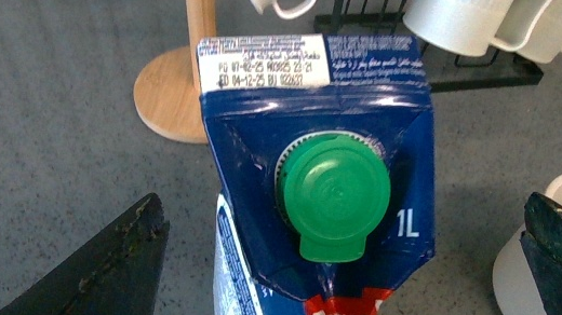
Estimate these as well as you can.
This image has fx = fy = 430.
The fingertips would come level with the green cap after a forward move of 0.8 cm.
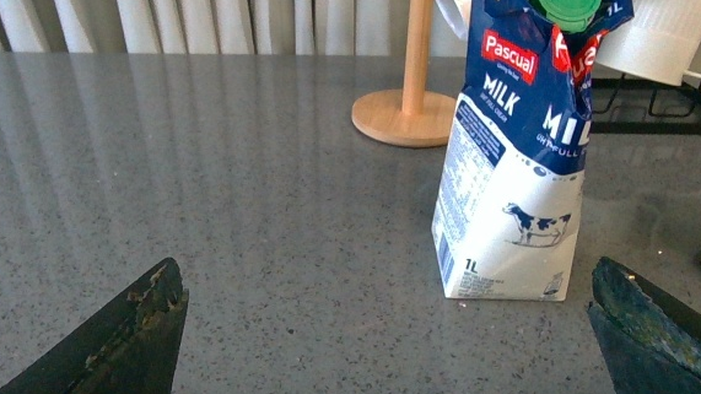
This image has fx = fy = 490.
The fingertips would come level with the milk after a forward move of 14.1 cm.
